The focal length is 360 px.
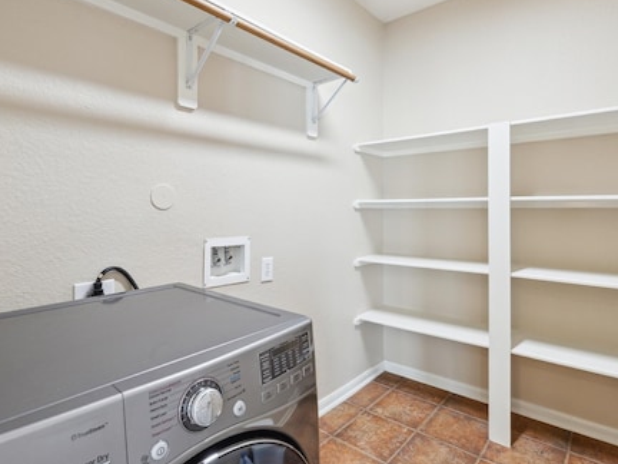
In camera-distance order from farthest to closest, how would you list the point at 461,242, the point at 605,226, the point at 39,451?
the point at 461,242
the point at 605,226
the point at 39,451

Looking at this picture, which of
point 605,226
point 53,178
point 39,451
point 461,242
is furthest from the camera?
point 461,242

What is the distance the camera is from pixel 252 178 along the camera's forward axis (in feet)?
5.53

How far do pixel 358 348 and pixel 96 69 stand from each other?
2.05m

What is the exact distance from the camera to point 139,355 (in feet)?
2.34

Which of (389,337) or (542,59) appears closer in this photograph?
(542,59)

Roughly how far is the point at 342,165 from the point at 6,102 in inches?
62.7

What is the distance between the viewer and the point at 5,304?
1.06 m

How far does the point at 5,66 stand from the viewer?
102 centimetres

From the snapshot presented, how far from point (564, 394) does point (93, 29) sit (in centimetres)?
270

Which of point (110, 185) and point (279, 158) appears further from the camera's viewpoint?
point (279, 158)

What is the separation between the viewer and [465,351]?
2.29 m

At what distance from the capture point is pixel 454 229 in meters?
2.28

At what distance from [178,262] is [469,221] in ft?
5.56

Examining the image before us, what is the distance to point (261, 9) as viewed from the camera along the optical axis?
5.54ft

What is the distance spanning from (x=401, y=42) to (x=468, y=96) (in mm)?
665

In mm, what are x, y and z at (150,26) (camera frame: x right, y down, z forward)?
(-570, -747, 1286)

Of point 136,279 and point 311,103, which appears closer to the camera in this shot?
point 136,279

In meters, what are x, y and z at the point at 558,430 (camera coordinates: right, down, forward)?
(1.33, 1.04, 1.96)

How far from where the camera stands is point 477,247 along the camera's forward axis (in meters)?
2.19

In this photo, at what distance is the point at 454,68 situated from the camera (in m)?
2.24

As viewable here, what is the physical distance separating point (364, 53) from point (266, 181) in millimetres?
1272

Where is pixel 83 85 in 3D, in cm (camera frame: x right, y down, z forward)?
(-72, -48, 117)
